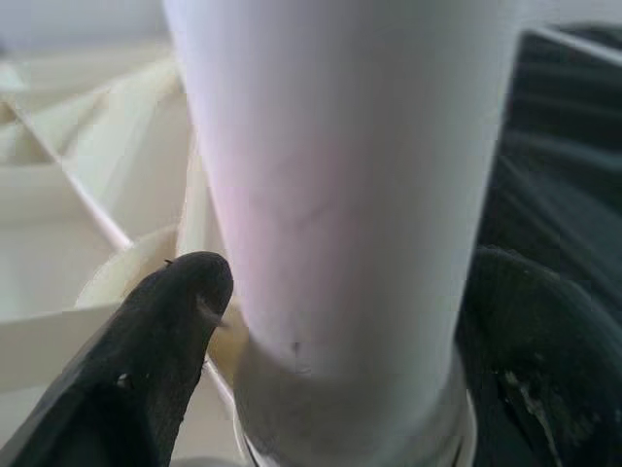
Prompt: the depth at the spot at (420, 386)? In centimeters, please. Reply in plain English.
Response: The spot at (420, 386) has a depth from the camera of 6.3 cm.

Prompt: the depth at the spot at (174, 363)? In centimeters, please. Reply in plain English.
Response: The spot at (174, 363) has a depth from the camera of 6.4 cm.

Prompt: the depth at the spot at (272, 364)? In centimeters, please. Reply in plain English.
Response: The spot at (272, 364) has a depth from the camera of 6.5 cm.

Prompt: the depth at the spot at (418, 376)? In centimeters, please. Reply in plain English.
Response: The spot at (418, 376) has a depth from the camera of 6.2 cm.

